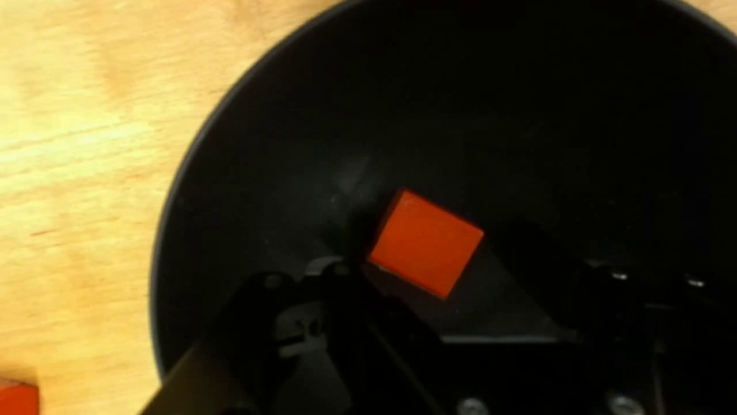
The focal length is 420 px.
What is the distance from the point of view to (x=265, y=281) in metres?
0.11

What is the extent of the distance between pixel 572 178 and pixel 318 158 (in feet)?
0.30

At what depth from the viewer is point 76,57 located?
16.3cm

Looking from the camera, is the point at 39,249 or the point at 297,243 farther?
the point at 39,249

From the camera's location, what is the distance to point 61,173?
17.2 cm

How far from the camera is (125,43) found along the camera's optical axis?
16.1 cm

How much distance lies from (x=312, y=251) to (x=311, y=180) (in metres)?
0.03

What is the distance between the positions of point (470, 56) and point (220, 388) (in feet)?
0.35

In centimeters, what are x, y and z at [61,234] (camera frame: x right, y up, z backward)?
(-12.9, -1.0, -17.6)

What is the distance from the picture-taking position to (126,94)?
0.540 ft

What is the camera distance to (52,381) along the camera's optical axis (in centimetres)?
18.9

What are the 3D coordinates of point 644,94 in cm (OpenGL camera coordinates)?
(7.4, 3.1, -11.5)

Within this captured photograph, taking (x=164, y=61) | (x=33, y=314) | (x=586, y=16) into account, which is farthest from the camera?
(x=33, y=314)

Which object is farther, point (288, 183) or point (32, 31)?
point (32, 31)

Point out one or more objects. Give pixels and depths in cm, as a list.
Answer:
- red-orange block (426, 244): 13.9 cm

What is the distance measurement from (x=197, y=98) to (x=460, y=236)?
11.2 cm

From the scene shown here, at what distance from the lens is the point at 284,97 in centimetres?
11.0

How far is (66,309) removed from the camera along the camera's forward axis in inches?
7.18
